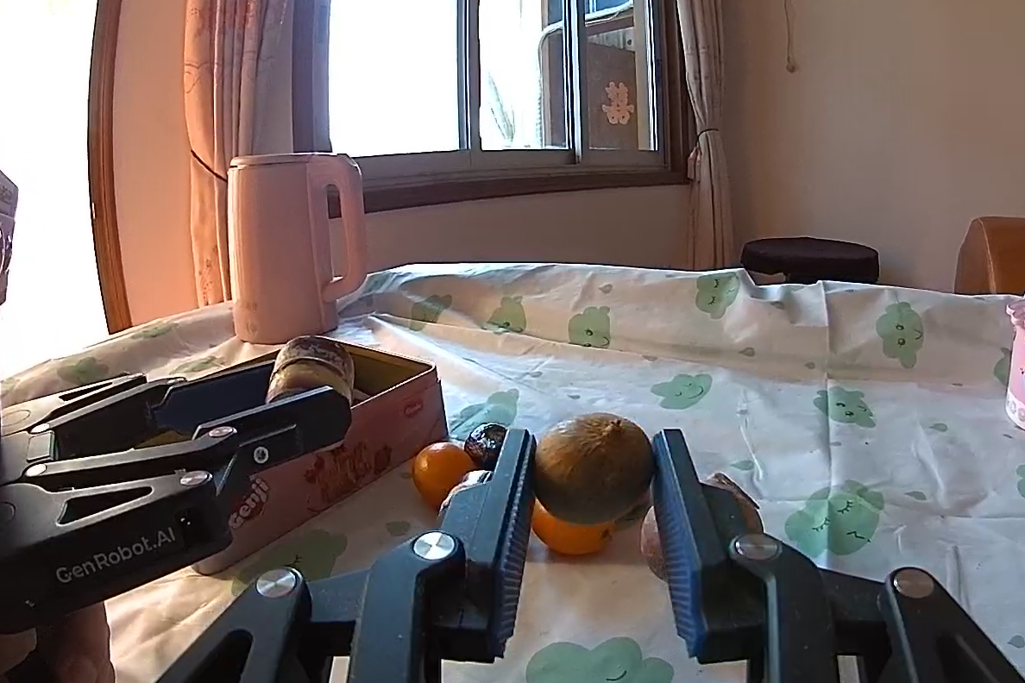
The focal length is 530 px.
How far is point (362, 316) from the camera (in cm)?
58.8
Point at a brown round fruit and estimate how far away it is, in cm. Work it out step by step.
Pixel: (594, 461)
Opposite edges: (534, 472), (653, 465)
Apparent span = √((653 - 534)² + (472 - 465)²) = 119 px
Actual span ≈ 2.5 cm
Depth = focal length × actual span / apparent span = 530 × 2.5 / 119 = 11.1 cm
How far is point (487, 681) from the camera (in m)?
0.151
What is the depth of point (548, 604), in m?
0.192
